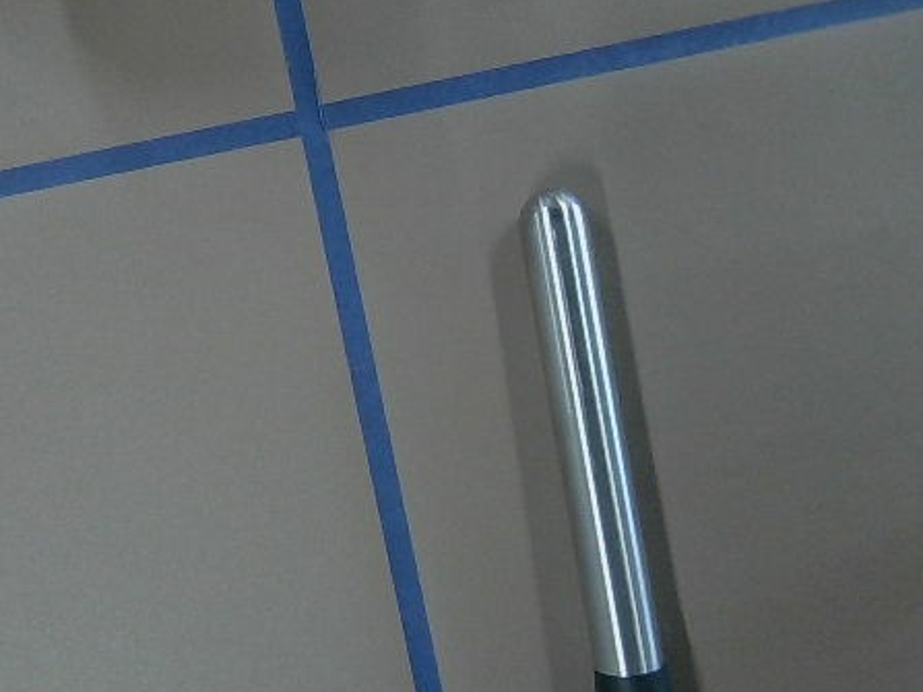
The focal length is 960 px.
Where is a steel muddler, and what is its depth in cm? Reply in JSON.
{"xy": [601, 480], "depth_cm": 34.2}
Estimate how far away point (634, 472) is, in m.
0.359
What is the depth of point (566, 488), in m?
0.348
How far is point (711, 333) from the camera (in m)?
0.357
